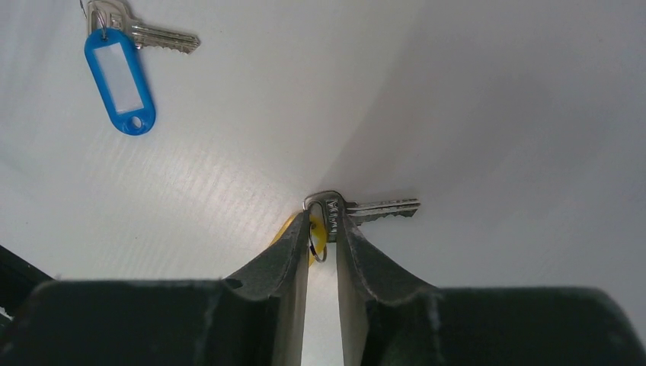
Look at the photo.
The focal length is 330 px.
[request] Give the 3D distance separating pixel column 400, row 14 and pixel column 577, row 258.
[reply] ~5 inches
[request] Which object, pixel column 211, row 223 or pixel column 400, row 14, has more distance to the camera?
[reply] pixel column 211, row 223
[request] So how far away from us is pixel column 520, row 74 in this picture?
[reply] ~5 inches
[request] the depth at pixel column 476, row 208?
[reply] ~6 inches
